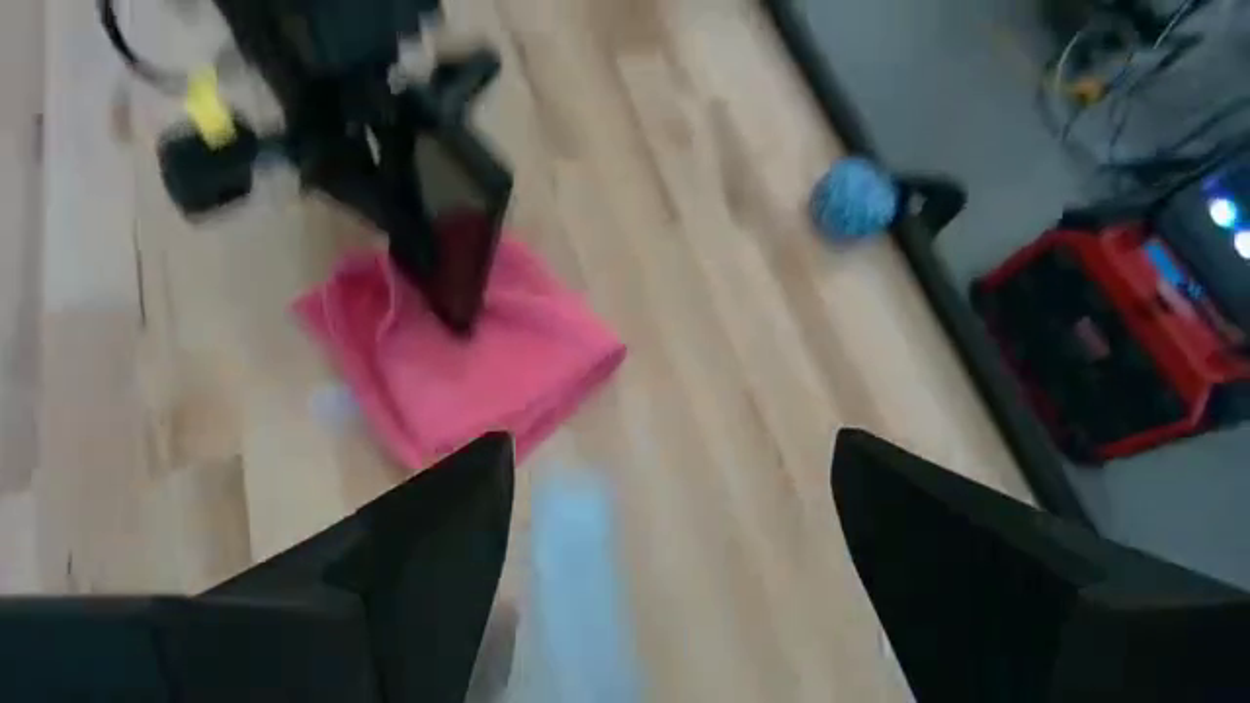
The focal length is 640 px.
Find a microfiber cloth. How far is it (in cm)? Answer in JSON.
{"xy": [444, 387], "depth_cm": 37.1}
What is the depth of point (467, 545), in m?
0.078
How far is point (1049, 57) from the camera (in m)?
2.543
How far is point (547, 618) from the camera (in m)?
0.346
